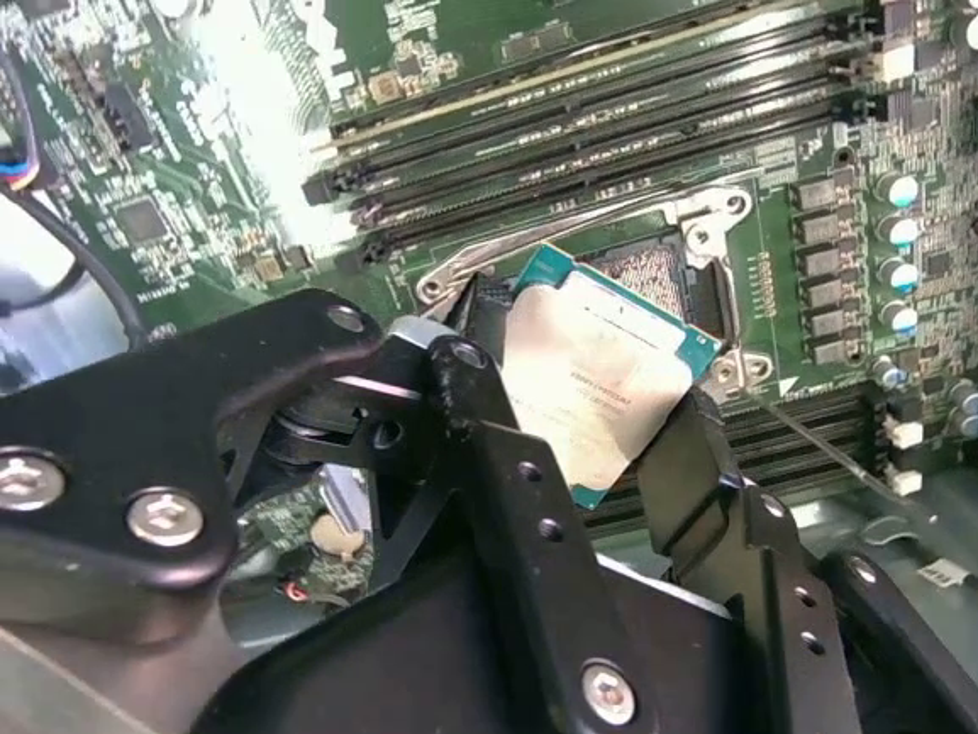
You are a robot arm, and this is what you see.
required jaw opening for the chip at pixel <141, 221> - 13 millimetres.
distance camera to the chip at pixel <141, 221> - 197 millimetres.
